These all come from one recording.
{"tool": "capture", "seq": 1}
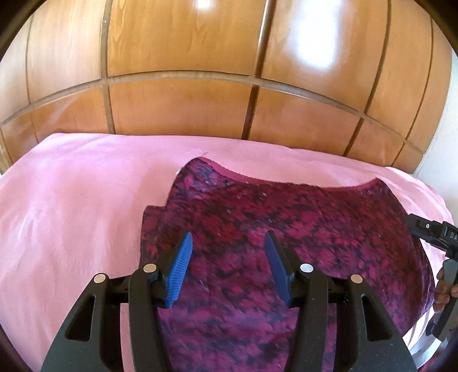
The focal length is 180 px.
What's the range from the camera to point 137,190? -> 25.7 centimetres
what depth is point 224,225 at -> 15.4 centimetres
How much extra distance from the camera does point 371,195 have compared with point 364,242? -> 9.7 centimetres
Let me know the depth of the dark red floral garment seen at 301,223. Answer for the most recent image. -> 16.0 centimetres
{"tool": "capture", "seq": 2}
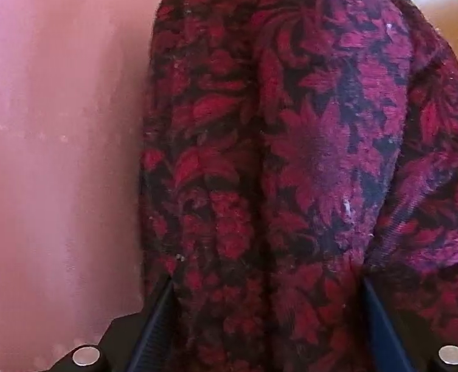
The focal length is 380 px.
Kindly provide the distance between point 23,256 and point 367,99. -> 11.6 centimetres
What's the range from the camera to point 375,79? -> 11.8 centimetres
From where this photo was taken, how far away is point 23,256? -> 9.6 centimetres
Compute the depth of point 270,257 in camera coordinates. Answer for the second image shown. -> 10.6 centimetres
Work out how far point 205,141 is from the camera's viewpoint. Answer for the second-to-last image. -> 40.6 centimetres
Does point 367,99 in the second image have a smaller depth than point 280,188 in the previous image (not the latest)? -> yes
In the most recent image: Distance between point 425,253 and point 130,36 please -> 18.1 centimetres
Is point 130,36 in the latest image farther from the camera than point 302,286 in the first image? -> yes
